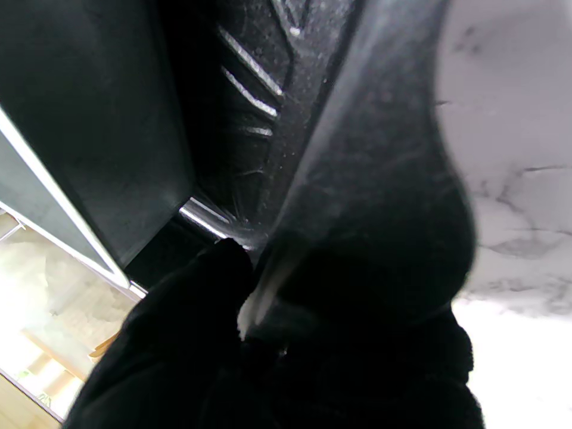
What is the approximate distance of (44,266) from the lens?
2.263 ft

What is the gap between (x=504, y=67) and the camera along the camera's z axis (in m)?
0.083

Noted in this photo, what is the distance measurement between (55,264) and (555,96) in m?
0.862

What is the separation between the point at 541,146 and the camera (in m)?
0.091

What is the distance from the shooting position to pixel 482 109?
9.2cm

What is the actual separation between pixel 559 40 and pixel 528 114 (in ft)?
0.058

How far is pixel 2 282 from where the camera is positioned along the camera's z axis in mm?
643

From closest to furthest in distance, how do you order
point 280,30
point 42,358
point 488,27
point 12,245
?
point 488,27, point 280,30, point 42,358, point 12,245

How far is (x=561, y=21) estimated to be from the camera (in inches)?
2.87

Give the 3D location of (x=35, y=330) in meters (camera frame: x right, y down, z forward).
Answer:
(-0.503, 0.234, 0.609)

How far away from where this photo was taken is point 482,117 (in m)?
0.093

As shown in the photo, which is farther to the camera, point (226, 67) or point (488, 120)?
point (226, 67)

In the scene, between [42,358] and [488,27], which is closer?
[488,27]

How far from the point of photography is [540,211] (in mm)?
103

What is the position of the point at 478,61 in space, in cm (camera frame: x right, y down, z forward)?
(4.7, -3.8, 8.5)

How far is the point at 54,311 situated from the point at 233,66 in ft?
2.434

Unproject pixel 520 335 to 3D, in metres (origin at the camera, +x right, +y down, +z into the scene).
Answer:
(0.100, 0.052, 0.143)

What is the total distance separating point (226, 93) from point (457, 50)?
8.4 cm

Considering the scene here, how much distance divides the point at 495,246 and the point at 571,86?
0.188 ft

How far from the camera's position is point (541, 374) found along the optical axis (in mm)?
153

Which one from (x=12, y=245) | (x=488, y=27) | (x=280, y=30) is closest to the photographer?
(x=488, y=27)

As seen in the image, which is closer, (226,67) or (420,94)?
(420,94)
